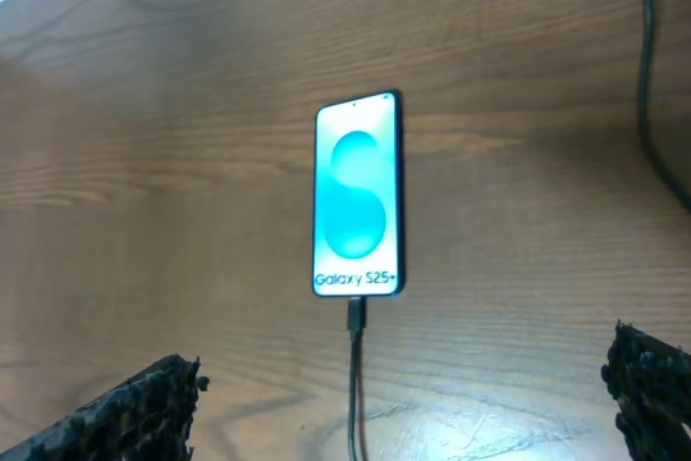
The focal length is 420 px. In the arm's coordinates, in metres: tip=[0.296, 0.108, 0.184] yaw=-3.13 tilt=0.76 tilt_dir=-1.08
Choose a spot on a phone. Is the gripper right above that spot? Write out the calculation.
Phone: pixel (358, 133)
Where the gripper would land: (505, 346)
Gap right in the picture ≈ -0.102 m
Gap up in the picture ≈ 0.161 m
Picture right, in the arm's axes = (cos(yaw), sin(yaw)) = (cos(-3.13), sin(-3.13)) = (-1.000, -0.012)
Picture up, in the arm's axes = (-sin(yaw), cos(yaw)) = (0.012, -1.000)
Move = gap right × picture right + gap up × picture up = -0.102 × (-1.000, -0.012) + 0.161 × (0.012, -1.000) = (0.104, -0.160) m
New position = tip + move = (0.296, 0.108) + (0.104, -0.160) = (0.400, -0.052) m
Length of the move = √(0.104² + (-0.160)²) = 0.191 m
Lined up (within 0.02 m)? 0.191 ≥ 0.02, so no
